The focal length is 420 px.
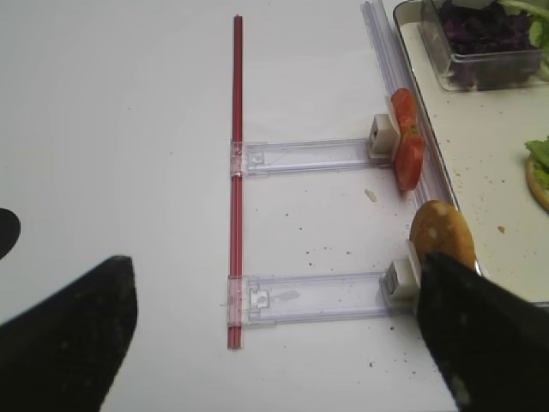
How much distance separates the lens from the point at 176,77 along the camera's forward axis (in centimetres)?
47.7

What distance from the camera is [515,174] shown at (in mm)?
384

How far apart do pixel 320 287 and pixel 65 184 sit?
257mm

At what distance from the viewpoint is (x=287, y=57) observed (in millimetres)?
488

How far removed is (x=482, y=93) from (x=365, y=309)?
0.27m

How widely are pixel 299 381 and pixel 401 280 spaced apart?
21.8 centimetres

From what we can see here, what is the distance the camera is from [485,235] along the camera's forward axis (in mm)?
353

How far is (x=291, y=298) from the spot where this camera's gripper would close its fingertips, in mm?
220

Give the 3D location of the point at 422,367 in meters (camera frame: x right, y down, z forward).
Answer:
(0.036, 0.045, 0.104)

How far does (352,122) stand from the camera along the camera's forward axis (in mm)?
431

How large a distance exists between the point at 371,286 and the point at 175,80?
1.009 ft

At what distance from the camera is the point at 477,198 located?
14.66 inches

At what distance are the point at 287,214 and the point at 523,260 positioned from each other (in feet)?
0.64

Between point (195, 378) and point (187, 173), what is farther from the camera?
point (187, 173)

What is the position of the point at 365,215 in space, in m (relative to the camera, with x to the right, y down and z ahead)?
(0.080, 0.026, 0.371)

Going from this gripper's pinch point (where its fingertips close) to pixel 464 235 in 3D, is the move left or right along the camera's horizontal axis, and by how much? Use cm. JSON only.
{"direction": "right", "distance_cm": 11.3}

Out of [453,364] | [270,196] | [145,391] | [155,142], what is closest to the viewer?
[453,364]

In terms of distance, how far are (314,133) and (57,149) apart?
0.849 ft

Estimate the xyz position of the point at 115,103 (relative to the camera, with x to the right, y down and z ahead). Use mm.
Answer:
(-174, -89, 459)

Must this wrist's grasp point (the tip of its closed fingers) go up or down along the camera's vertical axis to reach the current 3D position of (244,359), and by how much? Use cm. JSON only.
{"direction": "down", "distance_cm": 9.9}

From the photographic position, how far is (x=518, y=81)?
1.441 feet

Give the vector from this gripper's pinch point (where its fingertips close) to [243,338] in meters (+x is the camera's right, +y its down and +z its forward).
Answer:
(-0.025, 0.087, 0.196)

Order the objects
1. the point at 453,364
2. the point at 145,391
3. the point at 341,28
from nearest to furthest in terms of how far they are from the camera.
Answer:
the point at 453,364, the point at 145,391, the point at 341,28

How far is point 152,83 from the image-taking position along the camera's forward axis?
47.4 cm

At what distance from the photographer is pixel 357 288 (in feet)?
1.10

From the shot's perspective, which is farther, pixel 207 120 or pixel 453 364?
pixel 207 120
